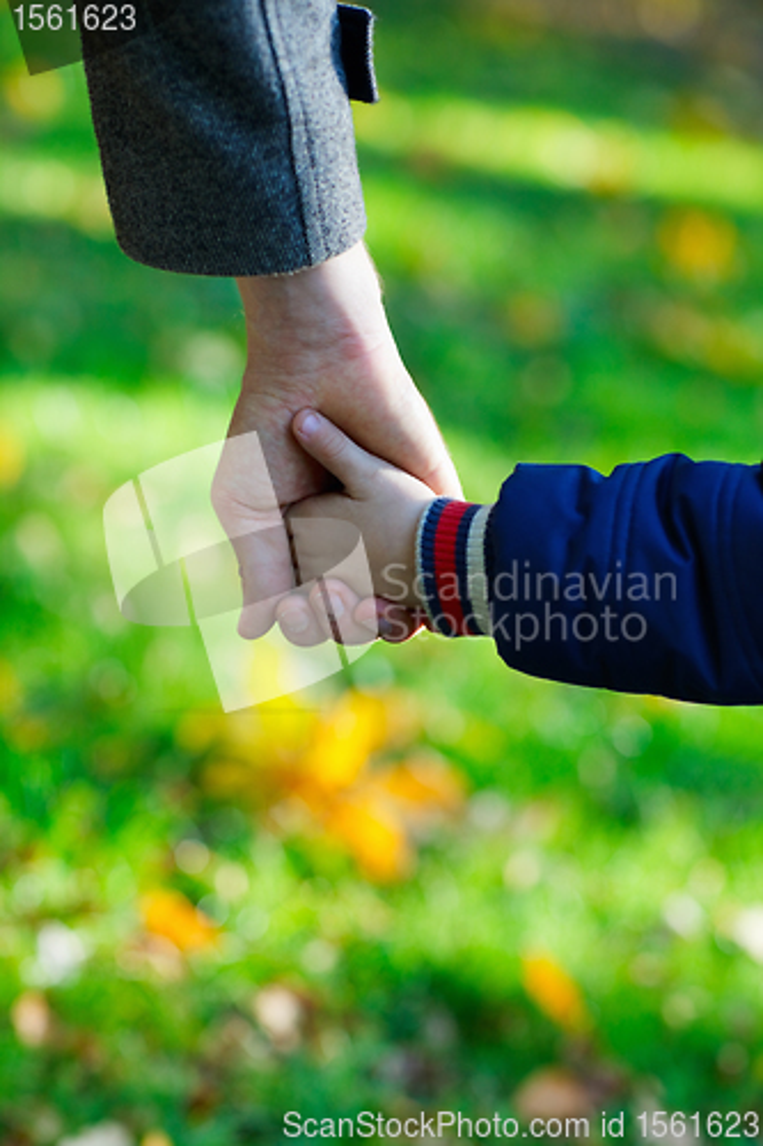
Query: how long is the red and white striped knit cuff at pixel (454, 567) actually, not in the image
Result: 6.0 centimeters
